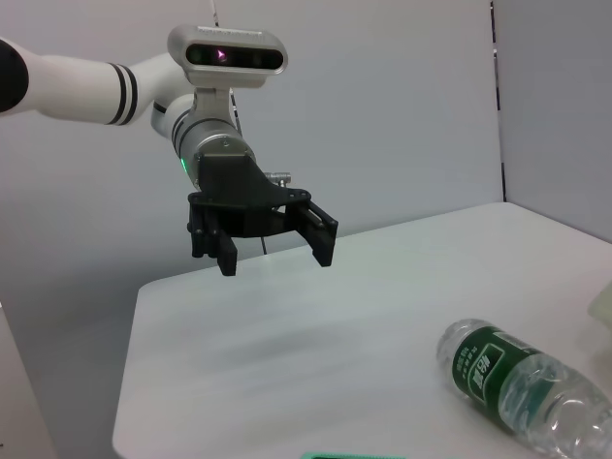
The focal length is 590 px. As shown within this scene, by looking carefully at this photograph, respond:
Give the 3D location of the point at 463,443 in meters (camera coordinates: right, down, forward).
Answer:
(0.115, 0.158, 0.434)

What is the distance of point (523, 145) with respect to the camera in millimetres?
880

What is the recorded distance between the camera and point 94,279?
88.2cm

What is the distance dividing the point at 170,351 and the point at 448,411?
318 millimetres

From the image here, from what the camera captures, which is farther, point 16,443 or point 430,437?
point 16,443

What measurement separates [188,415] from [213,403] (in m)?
0.025

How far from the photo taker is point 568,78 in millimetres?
739

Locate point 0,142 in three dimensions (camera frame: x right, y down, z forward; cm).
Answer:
(-40.9, -11.6, 79.8)

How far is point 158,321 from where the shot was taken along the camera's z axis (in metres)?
0.736

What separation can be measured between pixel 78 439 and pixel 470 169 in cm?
77.2

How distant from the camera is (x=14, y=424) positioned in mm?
1517

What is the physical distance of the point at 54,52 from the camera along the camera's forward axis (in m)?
0.780

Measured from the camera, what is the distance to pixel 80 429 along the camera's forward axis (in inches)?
37.91

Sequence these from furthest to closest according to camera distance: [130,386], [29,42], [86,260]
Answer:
[86,260] > [29,42] > [130,386]

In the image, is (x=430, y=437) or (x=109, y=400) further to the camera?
(x=109, y=400)

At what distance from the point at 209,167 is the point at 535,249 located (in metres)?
0.494

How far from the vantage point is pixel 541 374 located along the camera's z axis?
0.408m

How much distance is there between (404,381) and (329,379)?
2.78 inches

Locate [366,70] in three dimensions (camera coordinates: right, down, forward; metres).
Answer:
(0.088, -0.234, 0.862)

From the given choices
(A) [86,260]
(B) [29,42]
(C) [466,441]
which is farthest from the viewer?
(A) [86,260]

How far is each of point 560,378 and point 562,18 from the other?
50.2cm

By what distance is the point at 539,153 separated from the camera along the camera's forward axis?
0.844 meters

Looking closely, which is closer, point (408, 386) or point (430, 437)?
point (430, 437)
